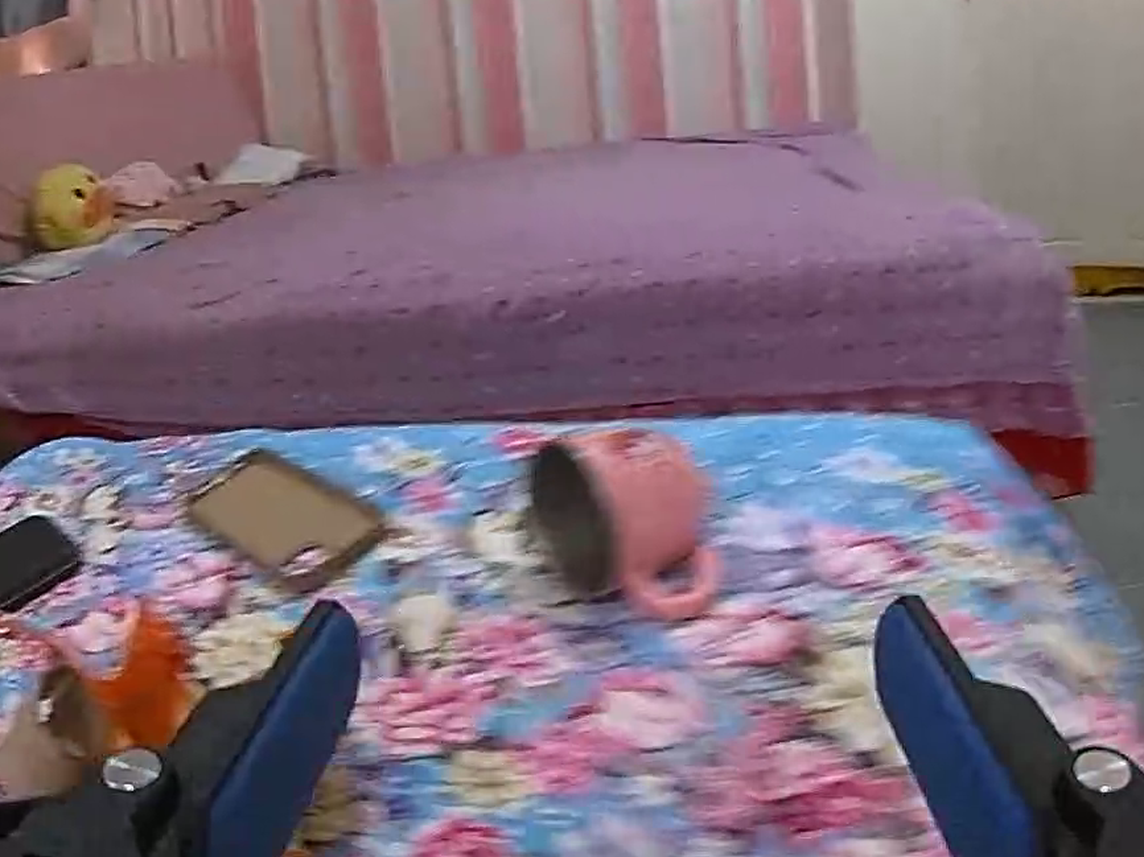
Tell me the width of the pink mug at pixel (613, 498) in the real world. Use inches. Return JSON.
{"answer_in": 3.3}

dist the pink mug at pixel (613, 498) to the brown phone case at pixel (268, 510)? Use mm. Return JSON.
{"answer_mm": 242}

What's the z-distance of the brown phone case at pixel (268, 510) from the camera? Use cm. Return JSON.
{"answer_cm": 46.7}

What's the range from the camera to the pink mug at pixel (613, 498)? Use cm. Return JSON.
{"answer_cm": 35.5}

